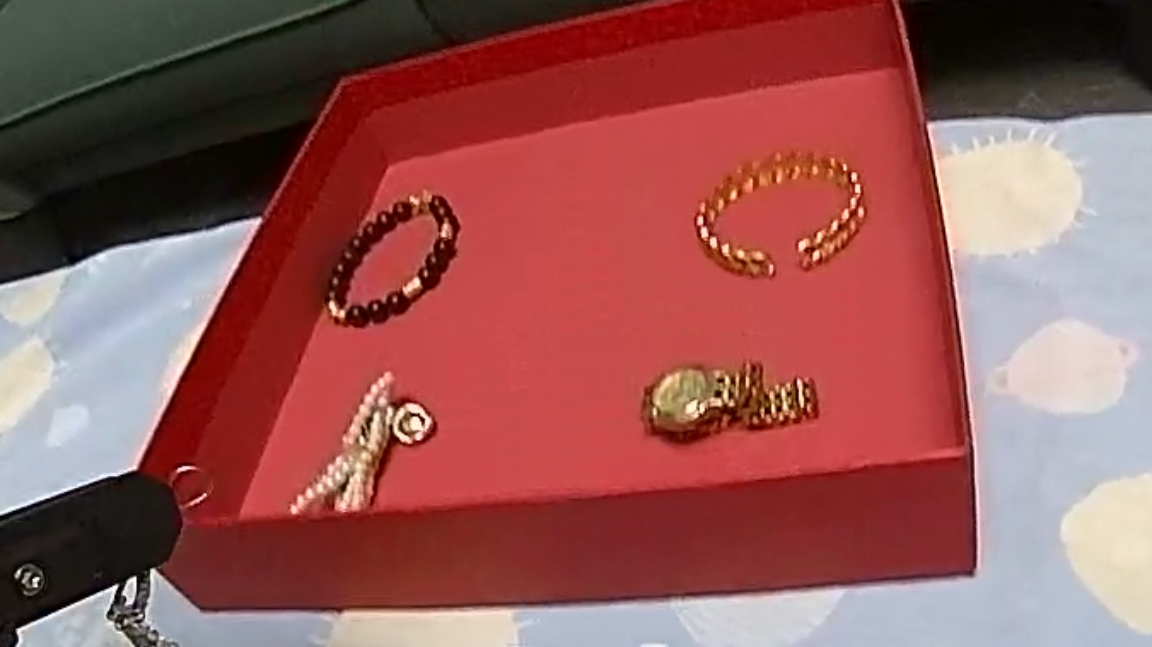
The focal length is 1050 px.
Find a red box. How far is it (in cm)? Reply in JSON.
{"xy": [577, 149], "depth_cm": 42.7}
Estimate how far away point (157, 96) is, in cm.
104.3
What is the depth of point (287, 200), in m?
0.393
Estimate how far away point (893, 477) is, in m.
0.218
